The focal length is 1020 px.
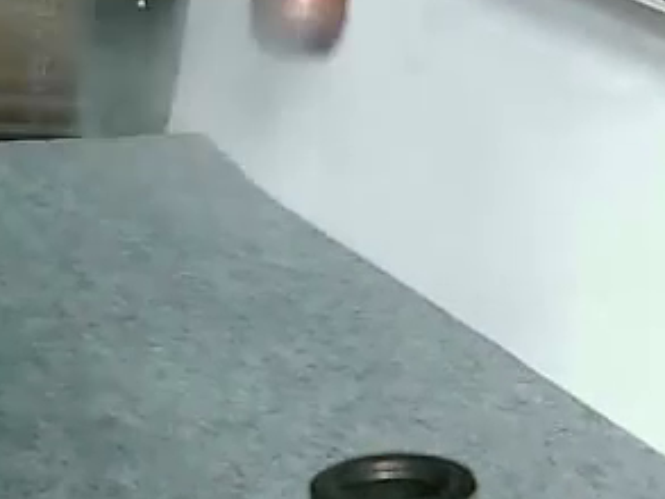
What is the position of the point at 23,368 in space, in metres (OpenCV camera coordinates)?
(-0.154, 0.061, 0.534)

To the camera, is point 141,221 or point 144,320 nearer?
point 144,320

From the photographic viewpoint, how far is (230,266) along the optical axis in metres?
0.689

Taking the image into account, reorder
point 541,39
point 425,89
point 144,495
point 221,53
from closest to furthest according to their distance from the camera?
1. point 144,495
2. point 541,39
3. point 425,89
4. point 221,53

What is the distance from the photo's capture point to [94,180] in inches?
30.09

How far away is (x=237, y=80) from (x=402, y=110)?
17.1cm

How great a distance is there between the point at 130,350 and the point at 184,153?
314 millimetres

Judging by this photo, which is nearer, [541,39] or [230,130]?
[541,39]

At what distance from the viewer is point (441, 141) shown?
2.276 ft

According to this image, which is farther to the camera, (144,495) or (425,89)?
(425,89)

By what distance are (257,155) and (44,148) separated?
0.154 metres

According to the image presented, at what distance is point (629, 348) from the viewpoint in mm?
609

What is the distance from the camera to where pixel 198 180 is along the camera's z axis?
31.88 inches

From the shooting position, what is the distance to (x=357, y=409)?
564 mm

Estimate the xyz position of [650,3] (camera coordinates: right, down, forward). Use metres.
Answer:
(0.169, -0.131, 0.549)

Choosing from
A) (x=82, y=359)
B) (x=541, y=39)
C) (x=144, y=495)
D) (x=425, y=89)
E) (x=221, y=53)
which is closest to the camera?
(x=144, y=495)

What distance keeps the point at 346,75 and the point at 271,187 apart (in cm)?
11.8

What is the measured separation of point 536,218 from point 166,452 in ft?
0.929

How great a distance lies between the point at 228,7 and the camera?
0.823m

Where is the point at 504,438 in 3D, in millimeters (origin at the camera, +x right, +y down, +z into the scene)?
(98, 107, 570)

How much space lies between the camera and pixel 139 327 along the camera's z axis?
59.4cm

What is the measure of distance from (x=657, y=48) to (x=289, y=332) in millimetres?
269

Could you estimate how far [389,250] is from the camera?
0.739m
